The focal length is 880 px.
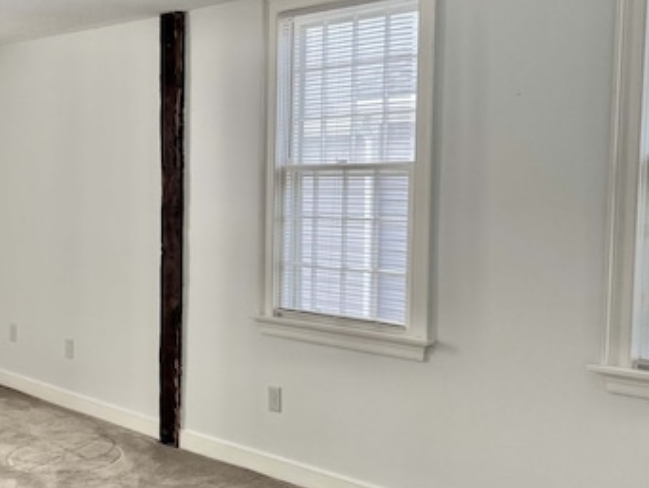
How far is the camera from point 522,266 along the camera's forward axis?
3.36 meters

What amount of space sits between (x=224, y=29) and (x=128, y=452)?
7.19 feet

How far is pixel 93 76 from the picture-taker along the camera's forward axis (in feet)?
16.6

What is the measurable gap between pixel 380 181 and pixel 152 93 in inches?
63.2

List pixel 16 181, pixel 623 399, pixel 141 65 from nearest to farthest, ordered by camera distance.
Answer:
1. pixel 623 399
2. pixel 141 65
3. pixel 16 181

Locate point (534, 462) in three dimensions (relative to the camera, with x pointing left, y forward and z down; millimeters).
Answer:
(-775, 3340, 814)

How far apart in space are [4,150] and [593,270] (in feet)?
13.3

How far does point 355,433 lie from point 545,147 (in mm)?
1473

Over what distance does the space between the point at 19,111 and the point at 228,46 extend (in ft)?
6.50

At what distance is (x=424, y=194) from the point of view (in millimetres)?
3582

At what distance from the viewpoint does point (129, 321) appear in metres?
4.89

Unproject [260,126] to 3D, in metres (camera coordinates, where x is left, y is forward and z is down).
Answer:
(0.31, 4.19, -0.56)

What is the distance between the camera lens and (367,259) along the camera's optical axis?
3834 mm

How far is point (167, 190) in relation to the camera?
4606 mm

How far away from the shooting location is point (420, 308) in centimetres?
359

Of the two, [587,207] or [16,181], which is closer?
[587,207]

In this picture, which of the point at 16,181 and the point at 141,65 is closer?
the point at 141,65

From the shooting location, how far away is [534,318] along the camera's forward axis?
10.9 feet

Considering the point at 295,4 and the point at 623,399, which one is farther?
the point at 295,4

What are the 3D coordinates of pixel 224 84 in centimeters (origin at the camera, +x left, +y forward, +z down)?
(50, 435, -79)

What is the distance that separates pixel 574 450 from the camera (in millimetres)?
3239

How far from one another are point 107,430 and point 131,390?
0.26 metres

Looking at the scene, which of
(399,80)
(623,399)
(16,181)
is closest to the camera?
(623,399)
